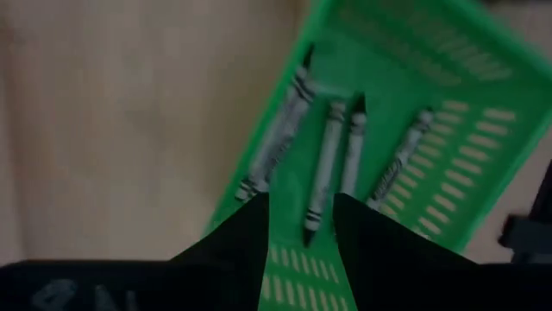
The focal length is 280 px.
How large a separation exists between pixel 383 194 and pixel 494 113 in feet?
0.224

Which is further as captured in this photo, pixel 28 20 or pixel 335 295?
pixel 335 295

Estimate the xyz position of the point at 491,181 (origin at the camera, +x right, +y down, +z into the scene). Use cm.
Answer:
(9.7, 1.1, 12.6)

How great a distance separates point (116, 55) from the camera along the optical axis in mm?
131

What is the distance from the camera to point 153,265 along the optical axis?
34 millimetres

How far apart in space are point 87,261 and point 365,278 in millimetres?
68

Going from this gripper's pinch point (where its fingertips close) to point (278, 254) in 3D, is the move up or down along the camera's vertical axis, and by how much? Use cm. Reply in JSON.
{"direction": "down", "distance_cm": 3.7}

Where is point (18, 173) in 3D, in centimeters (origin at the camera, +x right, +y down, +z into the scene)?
(-12.9, 0.8, 13.7)

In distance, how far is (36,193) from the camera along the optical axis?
0.141 m

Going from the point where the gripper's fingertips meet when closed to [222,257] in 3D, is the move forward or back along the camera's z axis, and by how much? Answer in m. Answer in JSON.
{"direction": "back", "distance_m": 0.051}

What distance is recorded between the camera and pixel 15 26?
121 millimetres

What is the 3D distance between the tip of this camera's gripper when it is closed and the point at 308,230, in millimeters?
64

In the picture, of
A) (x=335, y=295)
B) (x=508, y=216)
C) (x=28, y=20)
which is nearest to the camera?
(x=28, y=20)

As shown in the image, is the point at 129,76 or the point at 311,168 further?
the point at 311,168

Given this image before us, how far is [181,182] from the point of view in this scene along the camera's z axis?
0.153m

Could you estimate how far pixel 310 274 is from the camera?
0.163m

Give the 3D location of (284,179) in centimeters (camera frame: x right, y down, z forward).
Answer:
(0.4, 1.2, 16.2)

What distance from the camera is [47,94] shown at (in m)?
0.130

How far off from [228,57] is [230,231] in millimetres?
98

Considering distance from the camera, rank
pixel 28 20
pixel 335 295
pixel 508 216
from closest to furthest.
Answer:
pixel 28 20
pixel 335 295
pixel 508 216

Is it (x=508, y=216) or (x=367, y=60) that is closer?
(x=367, y=60)

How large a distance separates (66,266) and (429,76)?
0.171 metres

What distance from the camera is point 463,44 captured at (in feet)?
0.373

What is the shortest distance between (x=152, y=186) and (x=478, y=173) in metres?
0.165

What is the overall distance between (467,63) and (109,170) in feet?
0.596

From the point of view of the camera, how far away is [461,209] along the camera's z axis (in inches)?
5.23

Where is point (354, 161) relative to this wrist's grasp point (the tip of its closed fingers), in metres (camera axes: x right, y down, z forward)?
(0.034, -0.017, 0.049)
